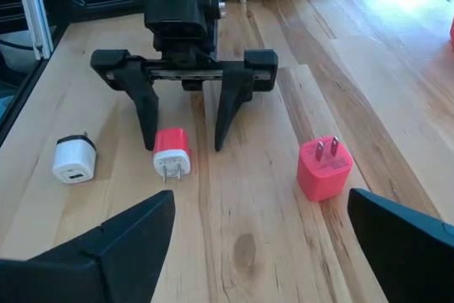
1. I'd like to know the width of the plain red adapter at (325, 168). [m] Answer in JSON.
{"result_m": 0.046}
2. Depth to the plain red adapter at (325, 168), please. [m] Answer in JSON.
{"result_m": 0.201}
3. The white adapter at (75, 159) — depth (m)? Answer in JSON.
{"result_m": 0.241}
